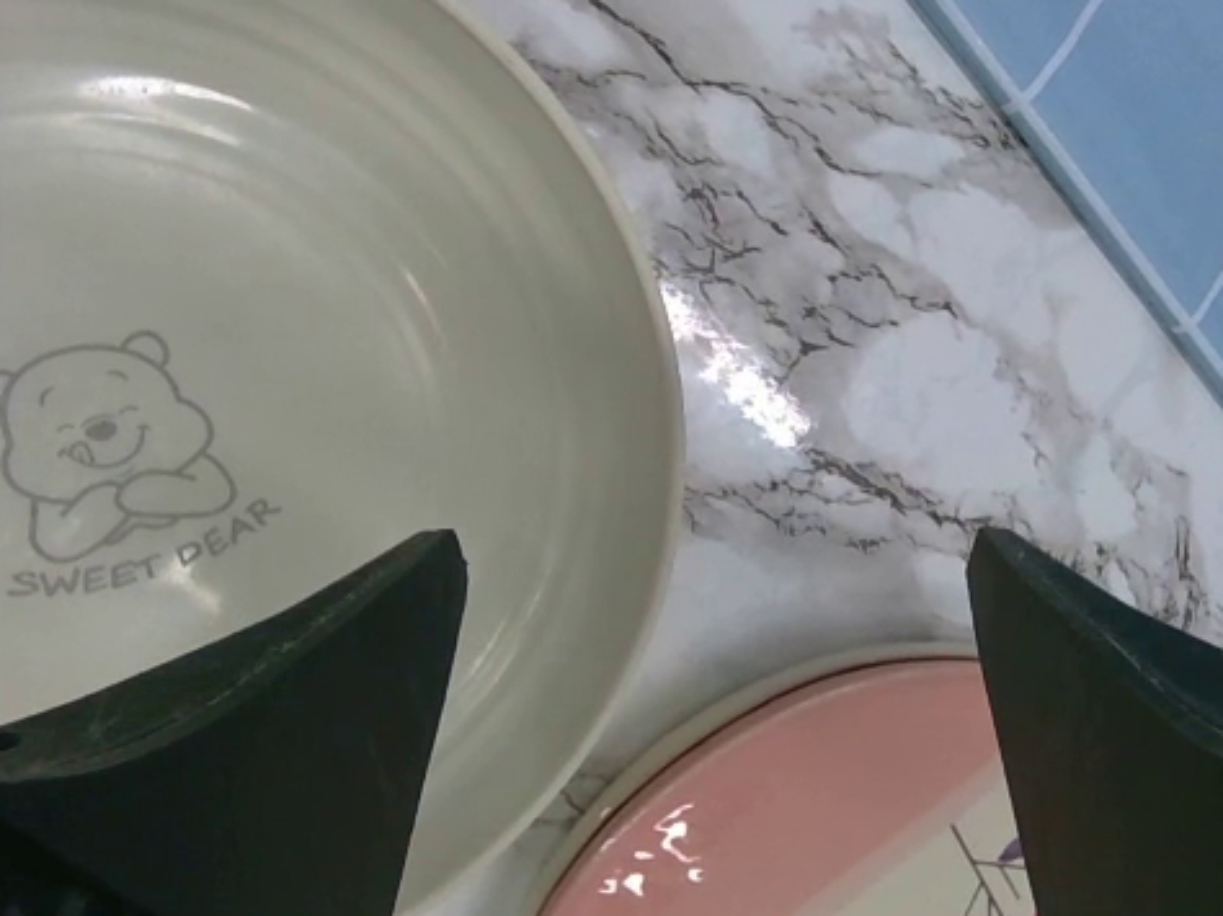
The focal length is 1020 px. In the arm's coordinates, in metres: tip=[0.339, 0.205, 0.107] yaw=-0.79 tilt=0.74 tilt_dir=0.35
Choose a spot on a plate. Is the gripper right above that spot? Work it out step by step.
Plate: pixel (290, 287)
Where the gripper would land: (622, 466)
Error right in the image ≈ -0.057 m
Error up in the image ≈ 0.036 m
Image right, in the arm's axes = (cos(yaw), sin(yaw)) = (cos(-0.79), sin(-0.79)) = (0.704, -0.710)
Image up, in the arm's axes = (-sin(yaw), cos(yaw)) = (0.710, 0.704)
Move = error right · image right + error up · image up = -0.057 · (0.704, -0.710) + 0.036 · (0.710, 0.704) = (-0.015, 0.066) m
New position = tip + move = (0.339, 0.205) + (-0.015, 0.066) = (0.324, 0.271) m
Distance to move = √((-0.015)² + 0.066²) = 0.068 m
Lined up (within 0.02 m)? 0.068 ≥ 0.02, so no
